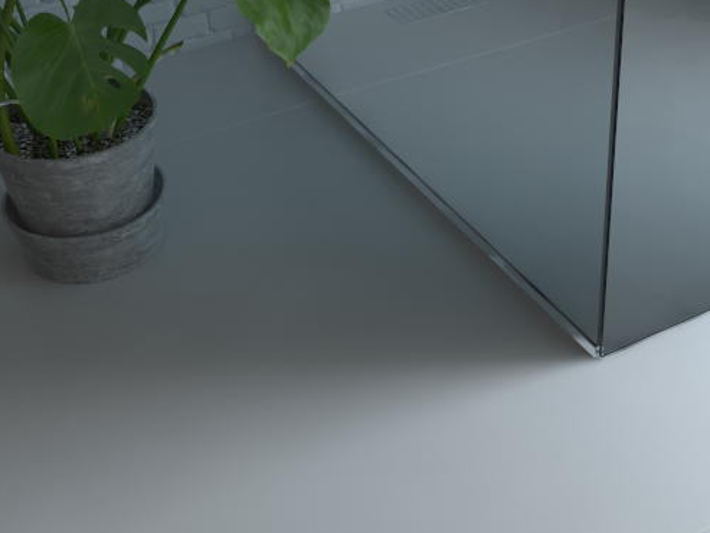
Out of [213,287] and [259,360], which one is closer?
[259,360]

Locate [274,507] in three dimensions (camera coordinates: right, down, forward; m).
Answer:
(-0.12, 0.34, 1.90)

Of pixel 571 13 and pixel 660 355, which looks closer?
pixel 571 13

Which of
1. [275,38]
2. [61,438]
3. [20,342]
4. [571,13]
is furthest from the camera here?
[20,342]

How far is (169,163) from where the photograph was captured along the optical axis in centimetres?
265

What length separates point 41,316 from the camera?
2.27 m

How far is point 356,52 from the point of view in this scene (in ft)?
8.54

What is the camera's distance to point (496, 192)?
224cm

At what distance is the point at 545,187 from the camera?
2.08m

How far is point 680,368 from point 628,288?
160mm

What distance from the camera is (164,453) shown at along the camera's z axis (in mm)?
1997

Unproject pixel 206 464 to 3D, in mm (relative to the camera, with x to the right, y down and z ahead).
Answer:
(-222, 293, 1974)

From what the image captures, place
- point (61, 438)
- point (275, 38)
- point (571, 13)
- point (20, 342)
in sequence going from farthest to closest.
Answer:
point (20, 342) > point (61, 438) > point (571, 13) > point (275, 38)

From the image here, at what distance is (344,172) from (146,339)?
23.5 inches

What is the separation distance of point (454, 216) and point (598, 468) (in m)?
0.66

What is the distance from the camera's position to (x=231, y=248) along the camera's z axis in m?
2.40

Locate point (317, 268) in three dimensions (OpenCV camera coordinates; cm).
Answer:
(-7, 0, 234)

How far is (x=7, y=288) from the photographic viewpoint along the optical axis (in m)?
2.34

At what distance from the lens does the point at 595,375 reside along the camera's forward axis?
208 cm

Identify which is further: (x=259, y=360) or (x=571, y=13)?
(x=259, y=360)

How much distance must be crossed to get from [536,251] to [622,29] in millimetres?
537

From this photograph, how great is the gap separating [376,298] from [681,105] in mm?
661

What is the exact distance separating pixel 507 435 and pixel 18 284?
95 centimetres
